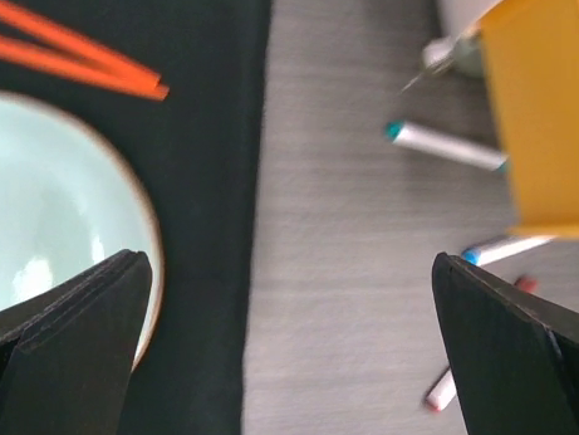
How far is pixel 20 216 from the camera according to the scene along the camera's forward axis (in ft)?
0.931

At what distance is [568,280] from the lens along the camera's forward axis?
0.378 metres

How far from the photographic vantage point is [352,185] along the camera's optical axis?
34.2cm

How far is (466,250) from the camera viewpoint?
0.357 meters

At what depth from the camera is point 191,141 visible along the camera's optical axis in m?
0.310

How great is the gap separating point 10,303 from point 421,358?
0.264 meters

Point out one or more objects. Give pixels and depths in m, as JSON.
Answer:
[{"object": "teal-tipped marker", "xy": [445, 146], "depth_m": 0.350}, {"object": "black mat", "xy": [200, 49], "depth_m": 0.314}]

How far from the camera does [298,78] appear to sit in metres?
0.336

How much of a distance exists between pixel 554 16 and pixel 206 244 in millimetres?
220

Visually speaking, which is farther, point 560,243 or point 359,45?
point 560,243

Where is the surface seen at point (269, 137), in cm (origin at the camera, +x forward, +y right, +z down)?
(33.0, -1.3, -5.4)

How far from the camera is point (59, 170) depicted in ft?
0.929

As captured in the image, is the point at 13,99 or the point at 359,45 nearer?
the point at 13,99

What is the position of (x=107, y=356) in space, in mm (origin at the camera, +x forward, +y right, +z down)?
(118, -43, 33)

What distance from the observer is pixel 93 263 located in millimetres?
290

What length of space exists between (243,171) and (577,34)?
19.6 cm

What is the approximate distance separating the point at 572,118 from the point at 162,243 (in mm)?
227

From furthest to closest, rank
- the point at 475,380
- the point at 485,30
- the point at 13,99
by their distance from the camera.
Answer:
the point at 13,99 > the point at 485,30 > the point at 475,380
